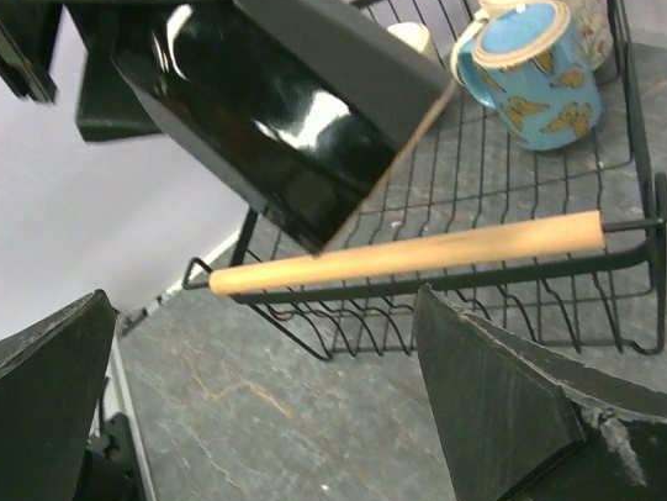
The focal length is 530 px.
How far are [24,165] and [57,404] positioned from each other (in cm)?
63.8

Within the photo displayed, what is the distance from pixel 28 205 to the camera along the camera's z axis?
656mm

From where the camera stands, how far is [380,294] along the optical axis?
373 millimetres

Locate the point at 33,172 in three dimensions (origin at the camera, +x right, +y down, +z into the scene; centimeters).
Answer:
(-38.3, -10.0, 63.8)

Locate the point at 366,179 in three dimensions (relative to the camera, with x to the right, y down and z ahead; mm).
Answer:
(10, -22, 167)

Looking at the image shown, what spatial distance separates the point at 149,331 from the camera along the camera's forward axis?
2.322 feet

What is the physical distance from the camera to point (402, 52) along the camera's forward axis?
178mm

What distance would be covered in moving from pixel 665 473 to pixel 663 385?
398 millimetres

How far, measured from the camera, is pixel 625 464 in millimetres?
67

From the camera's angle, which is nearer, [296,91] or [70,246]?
[296,91]

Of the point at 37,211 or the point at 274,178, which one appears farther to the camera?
the point at 37,211

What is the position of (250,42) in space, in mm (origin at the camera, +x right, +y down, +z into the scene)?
(-26, -66, 166)

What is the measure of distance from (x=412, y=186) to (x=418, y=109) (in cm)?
47.0

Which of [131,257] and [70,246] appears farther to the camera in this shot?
[131,257]

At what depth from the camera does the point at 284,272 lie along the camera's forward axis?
1.152 ft

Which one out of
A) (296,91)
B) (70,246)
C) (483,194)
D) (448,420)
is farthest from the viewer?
(70,246)

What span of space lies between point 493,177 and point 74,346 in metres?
0.533

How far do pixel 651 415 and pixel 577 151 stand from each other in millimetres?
537

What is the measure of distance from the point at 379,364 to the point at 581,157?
0.922 feet

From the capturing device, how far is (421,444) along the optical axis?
1.480 ft

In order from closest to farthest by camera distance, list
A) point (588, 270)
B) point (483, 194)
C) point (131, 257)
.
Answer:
1. point (588, 270)
2. point (483, 194)
3. point (131, 257)

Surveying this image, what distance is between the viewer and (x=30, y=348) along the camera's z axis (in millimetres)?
93

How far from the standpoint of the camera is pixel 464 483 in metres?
0.117
